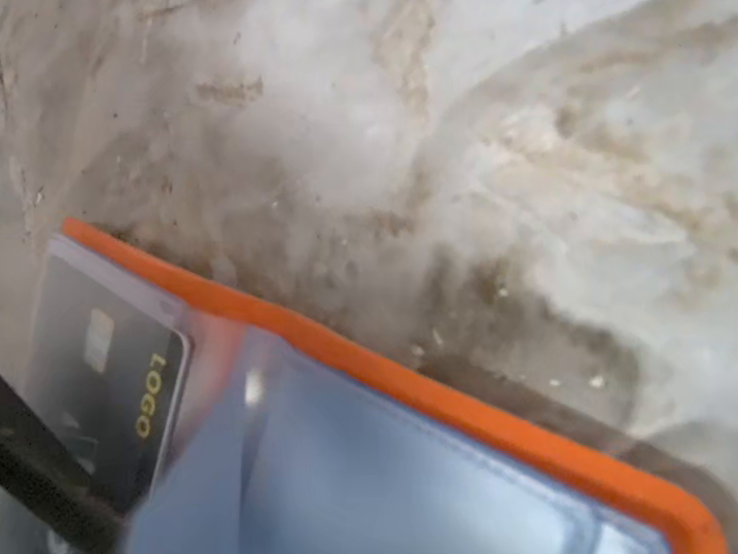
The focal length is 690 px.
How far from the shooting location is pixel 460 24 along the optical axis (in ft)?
0.37

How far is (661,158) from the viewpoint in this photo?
95 mm

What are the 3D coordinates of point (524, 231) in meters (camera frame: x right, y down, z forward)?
(0.021, -0.005, 0.104)

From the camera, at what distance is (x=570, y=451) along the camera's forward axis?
0.304ft

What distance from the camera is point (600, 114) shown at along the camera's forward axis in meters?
0.10

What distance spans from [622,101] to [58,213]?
0.13 m

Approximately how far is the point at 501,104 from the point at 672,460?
5.1 centimetres

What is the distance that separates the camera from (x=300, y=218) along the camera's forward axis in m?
0.13

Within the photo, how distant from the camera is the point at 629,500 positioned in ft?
0.29

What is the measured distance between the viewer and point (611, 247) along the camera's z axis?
9.7 cm

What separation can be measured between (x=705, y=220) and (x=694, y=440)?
2.5cm

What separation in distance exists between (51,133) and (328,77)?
89 mm

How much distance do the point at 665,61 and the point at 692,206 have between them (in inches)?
0.70

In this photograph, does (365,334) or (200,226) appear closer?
(365,334)

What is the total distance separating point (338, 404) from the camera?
107mm

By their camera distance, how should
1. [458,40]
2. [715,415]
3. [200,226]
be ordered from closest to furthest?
[715,415], [458,40], [200,226]

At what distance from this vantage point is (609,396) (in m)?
0.10

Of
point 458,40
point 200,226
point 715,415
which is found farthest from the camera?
point 200,226

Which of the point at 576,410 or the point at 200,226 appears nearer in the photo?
the point at 576,410

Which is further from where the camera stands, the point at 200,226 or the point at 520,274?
the point at 200,226

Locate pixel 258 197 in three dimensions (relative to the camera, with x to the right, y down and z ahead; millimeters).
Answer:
(-22, -13, 132)

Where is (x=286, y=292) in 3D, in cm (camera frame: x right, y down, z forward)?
(-1.6, 0.3, 12.5)
